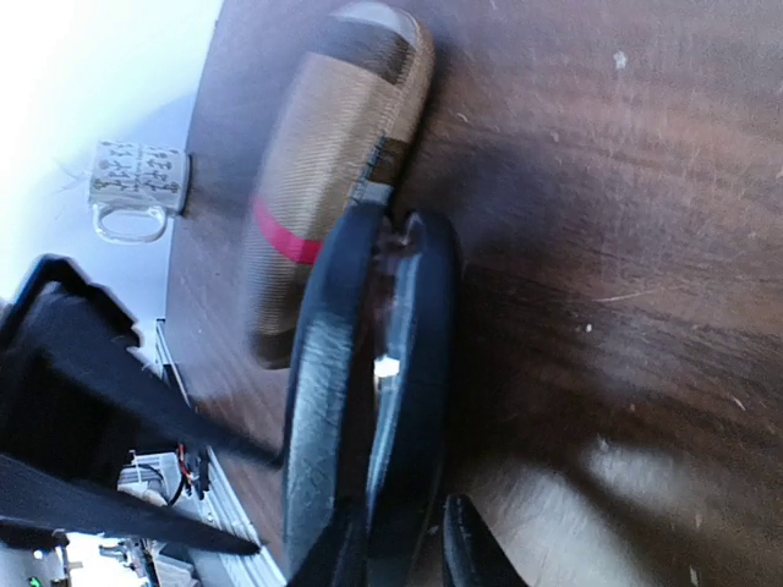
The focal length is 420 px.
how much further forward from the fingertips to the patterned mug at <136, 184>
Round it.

About 13 inches

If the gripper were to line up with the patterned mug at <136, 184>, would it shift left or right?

Left

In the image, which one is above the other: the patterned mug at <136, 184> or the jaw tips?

The patterned mug at <136, 184>

